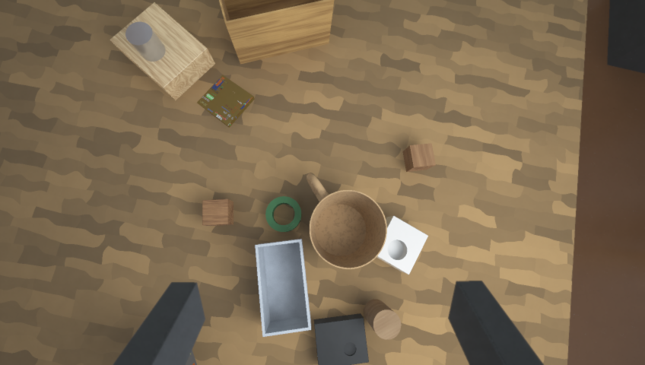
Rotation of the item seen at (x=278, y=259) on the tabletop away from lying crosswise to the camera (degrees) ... 83
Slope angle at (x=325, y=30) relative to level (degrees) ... 90
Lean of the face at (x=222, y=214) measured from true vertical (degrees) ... 90
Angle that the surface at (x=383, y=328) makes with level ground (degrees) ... 0
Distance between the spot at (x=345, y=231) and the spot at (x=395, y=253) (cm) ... 7.8
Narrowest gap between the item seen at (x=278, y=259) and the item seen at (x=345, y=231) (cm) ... 1.2
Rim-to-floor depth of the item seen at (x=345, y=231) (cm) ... 8.2
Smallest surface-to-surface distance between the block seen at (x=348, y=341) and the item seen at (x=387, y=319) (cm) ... 0.4
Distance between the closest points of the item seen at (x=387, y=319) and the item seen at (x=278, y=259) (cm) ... 7.6
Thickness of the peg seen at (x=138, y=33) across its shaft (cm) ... 3.4
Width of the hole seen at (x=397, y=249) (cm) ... 2.8
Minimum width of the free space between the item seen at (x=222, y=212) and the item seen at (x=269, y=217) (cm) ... 4.9
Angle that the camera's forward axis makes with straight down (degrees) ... 10
